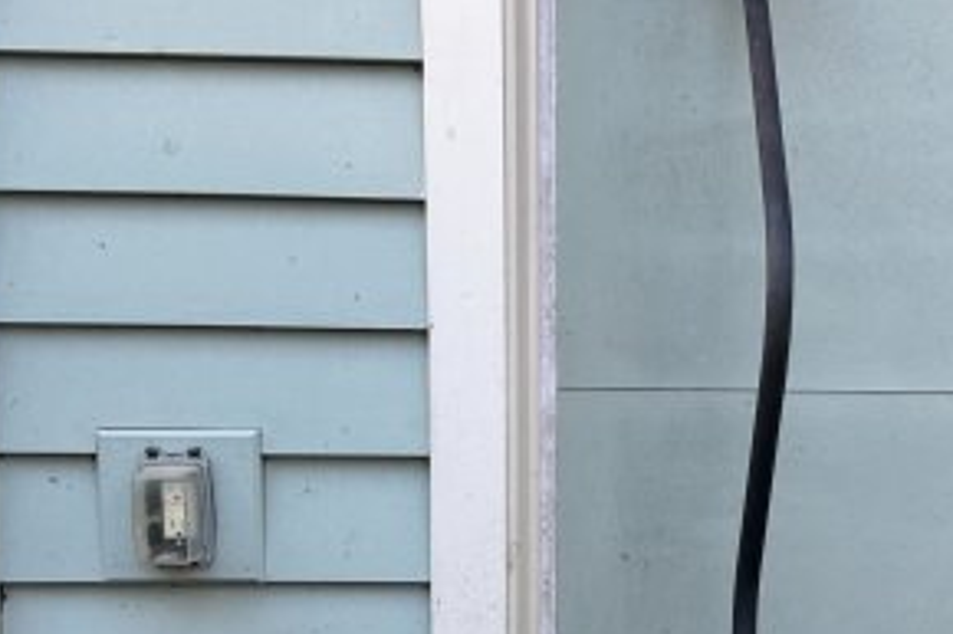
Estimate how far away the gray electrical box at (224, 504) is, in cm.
197.7
